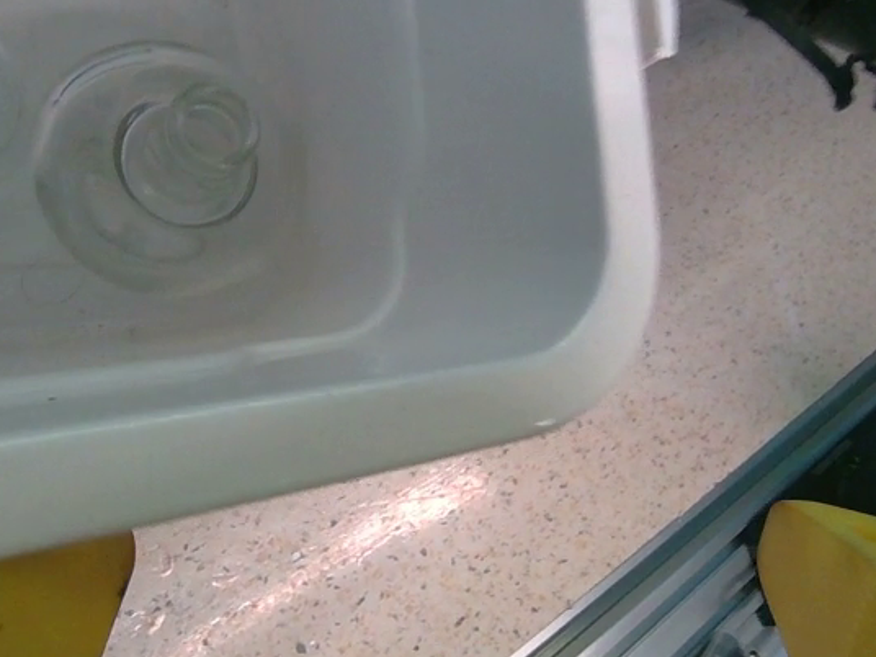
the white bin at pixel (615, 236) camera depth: 11 centimetres
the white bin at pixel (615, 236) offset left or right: Right: 3 centimetres
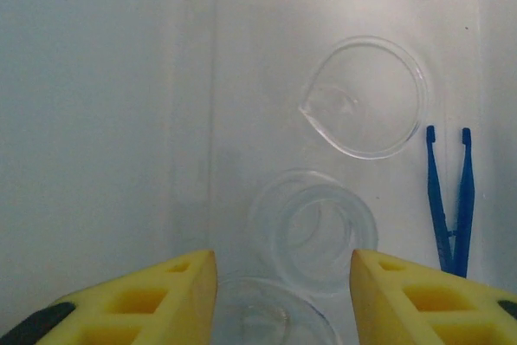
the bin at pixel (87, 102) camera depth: 17 centimetres
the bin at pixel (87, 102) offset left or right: Left: 10 centimetres
